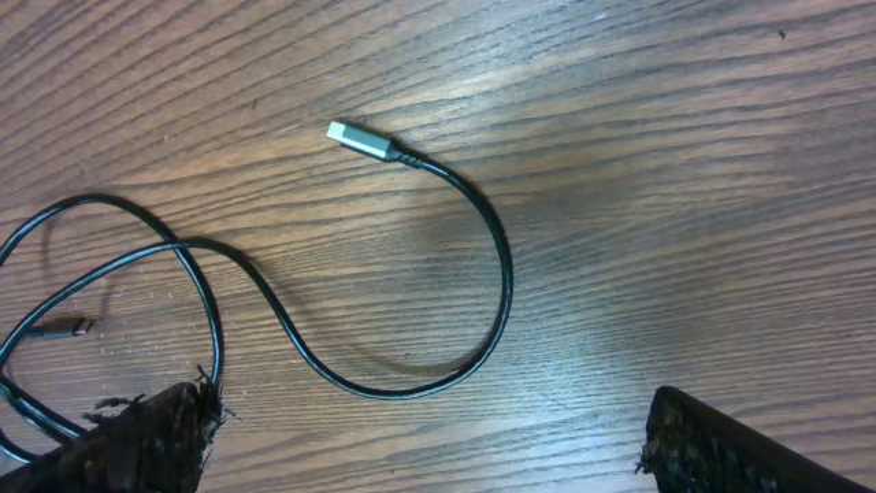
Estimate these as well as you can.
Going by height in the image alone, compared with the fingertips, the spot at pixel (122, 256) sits higher.
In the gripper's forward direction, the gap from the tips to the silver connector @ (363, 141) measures 0.120 meters.
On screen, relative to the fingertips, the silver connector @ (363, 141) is higher.
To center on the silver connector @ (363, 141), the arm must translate left.
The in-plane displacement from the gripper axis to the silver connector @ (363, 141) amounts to 0.031 meters to the left and 0.032 meters up.
